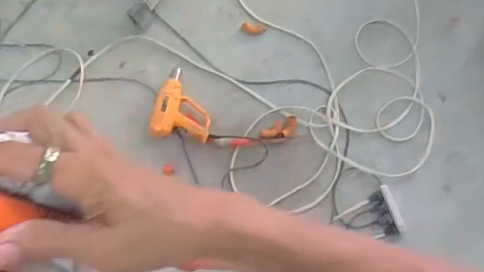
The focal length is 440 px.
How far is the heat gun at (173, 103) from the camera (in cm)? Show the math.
Opposite edges: (176, 68), (205, 142)
Physical size ≈ 27.0 cm
Size in the image = √((205 - 176)² + (142 - 68)²) = 79 px
Depth = focal length · physical size / size in the image = 440 · 27.0 / 79 = 150.4 cm
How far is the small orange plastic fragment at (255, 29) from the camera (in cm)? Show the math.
Opposite edges: (240, 27), (265, 31)
Physical size ≈ 9.1 cm
Size in the image = √((265 - 240)² + (31 - 27)²) = 25 px
Depth = focal length · physical size / size in the image = 440 · 9.1 / 25 = 160.2 cm
